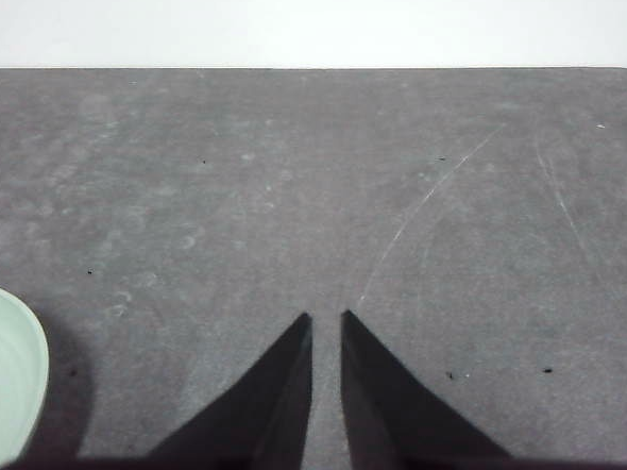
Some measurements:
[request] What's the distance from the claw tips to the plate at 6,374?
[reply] Distance from the claw tips to the plate at 6,374 is estimated at 20.5 centimeters.
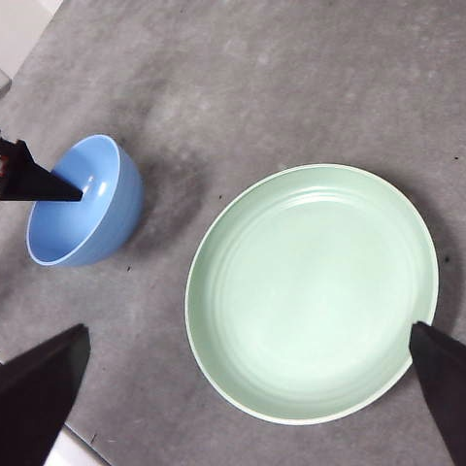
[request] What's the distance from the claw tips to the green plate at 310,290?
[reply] Distance from the claw tips to the green plate at 310,290 is estimated at 22.8 centimeters.
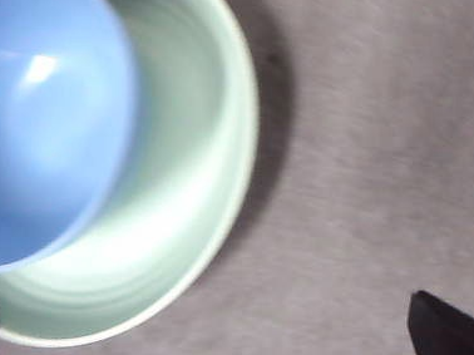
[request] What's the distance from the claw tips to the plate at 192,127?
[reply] Distance from the claw tips to the plate at 192,127 is estimated at 16.7 centimeters.
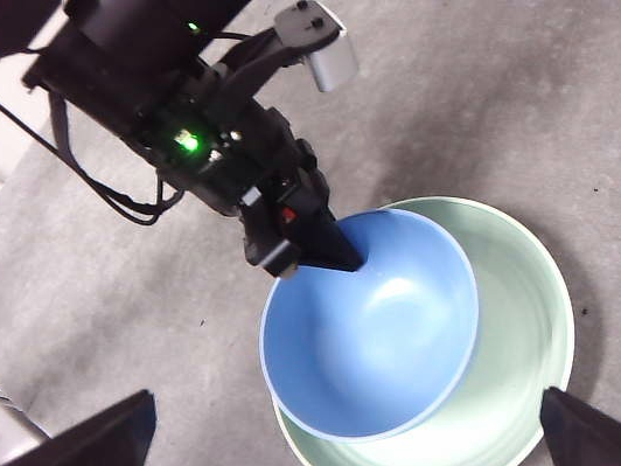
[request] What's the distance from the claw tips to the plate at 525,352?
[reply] Distance from the claw tips to the plate at 525,352 is estimated at 22.0 centimeters.
